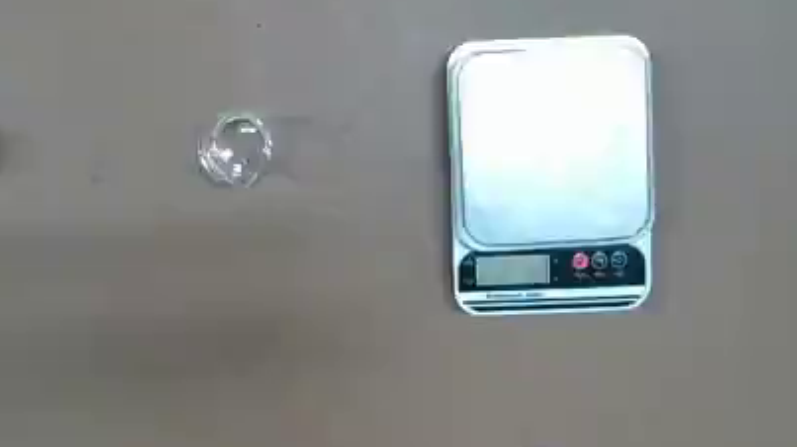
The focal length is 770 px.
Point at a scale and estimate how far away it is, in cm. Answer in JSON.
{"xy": [548, 113], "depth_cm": 54.2}
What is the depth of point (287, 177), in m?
0.585
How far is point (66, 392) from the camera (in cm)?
60.4
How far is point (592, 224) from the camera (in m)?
0.552
